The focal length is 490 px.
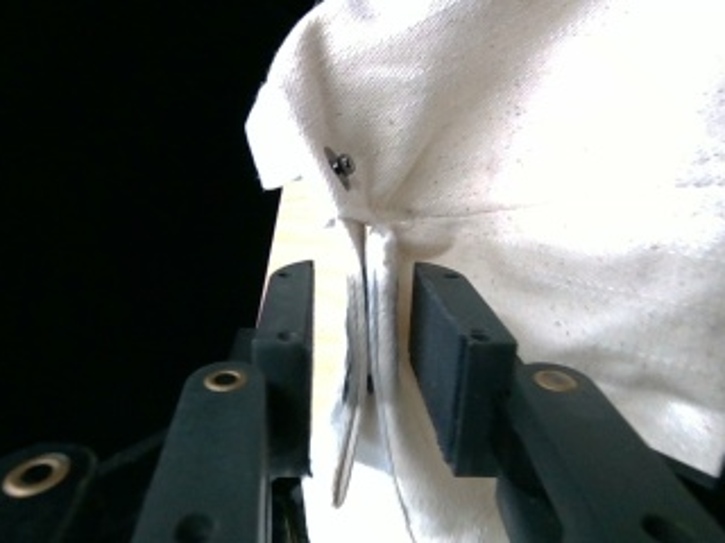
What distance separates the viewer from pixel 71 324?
92.7 cm

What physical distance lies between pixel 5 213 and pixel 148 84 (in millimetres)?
368

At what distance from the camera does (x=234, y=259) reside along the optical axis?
1.080 meters

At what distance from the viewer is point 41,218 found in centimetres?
87.9

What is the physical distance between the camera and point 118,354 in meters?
0.983

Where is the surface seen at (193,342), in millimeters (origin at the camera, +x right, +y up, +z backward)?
(-374, -158, -1057)

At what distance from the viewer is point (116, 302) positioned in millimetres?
968

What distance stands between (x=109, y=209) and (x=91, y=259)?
0.106m

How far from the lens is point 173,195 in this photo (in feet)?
3.290

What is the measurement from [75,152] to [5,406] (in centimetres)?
50.7

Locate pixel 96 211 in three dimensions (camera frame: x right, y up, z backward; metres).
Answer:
(-0.528, 0.119, -0.930)

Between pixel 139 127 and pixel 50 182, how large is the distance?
0.199 meters

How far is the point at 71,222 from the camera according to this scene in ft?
2.976

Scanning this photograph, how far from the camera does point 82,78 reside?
2.934 ft

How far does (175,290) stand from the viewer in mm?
1024

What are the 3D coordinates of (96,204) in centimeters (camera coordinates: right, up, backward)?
(-52.7, 13.3, -92.8)

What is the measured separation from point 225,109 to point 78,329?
546mm

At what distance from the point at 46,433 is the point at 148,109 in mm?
685
